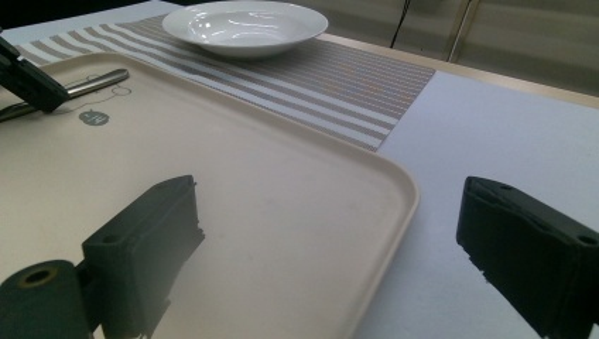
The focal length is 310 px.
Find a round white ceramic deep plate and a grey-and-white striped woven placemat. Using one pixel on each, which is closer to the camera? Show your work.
Round white ceramic deep plate: pixel (240, 28), depth ≈ 44.1 cm
Grey-and-white striped woven placemat: pixel (344, 89), depth ≈ 32.2 cm
Compare the depths: 32.2 < 44.1
Answer: grey-and-white striped woven placemat
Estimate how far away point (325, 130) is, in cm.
26.3
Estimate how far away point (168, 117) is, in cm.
26.4
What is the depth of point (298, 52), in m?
0.394
